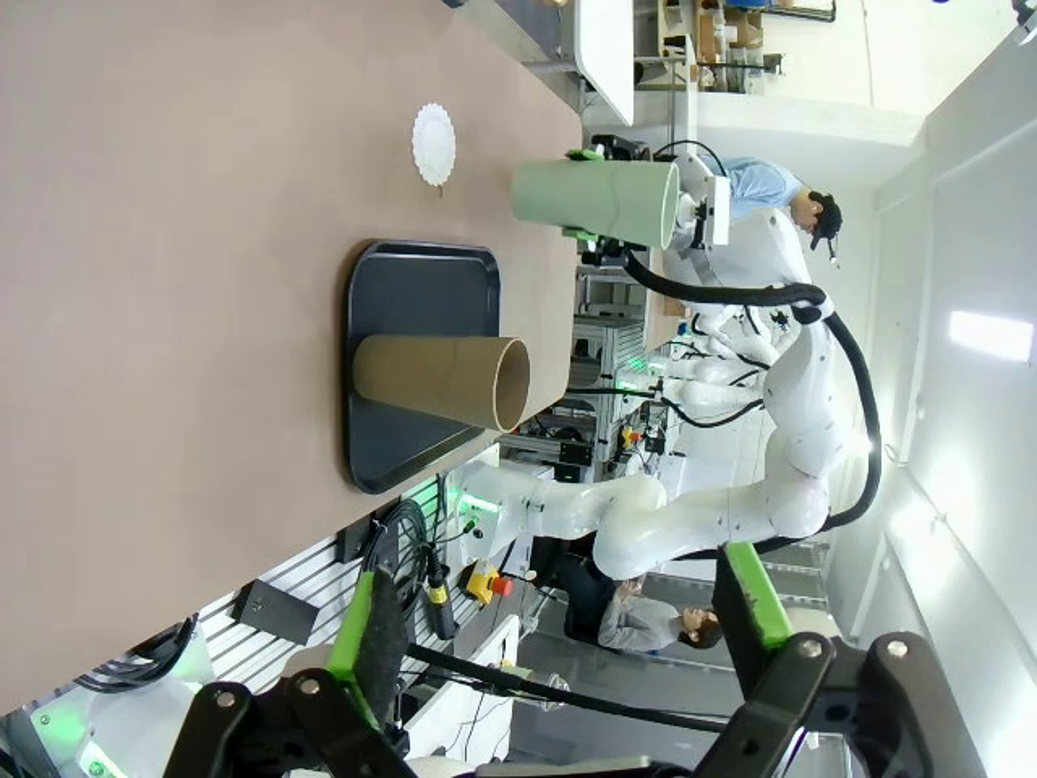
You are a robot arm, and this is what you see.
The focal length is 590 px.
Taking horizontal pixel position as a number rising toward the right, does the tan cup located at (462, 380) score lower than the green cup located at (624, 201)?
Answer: Yes.
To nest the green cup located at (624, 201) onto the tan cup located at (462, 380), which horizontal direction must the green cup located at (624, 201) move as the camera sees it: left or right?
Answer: Left.
